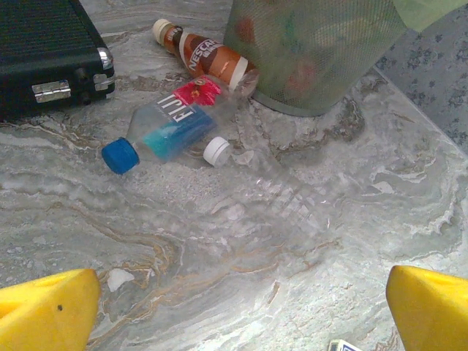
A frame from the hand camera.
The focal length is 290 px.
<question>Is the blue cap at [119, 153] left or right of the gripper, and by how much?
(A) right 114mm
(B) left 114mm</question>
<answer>(B) left 114mm</answer>
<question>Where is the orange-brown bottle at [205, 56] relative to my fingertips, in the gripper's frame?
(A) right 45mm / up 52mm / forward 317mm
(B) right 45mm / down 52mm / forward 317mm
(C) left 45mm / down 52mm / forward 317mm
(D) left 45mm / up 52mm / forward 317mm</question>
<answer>(D) left 45mm / up 52mm / forward 317mm</answer>
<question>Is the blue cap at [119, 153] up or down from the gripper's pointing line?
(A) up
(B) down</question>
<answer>(B) down</answer>
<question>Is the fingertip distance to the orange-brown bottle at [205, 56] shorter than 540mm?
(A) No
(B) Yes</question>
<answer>(B) Yes</answer>
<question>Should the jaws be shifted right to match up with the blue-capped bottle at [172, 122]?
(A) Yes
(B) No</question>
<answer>(B) No</answer>
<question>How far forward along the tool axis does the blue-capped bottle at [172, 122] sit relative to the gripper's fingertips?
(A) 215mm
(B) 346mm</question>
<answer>(A) 215mm</answer>
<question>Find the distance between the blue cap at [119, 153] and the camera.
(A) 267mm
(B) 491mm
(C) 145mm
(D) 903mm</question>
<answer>(A) 267mm</answer>
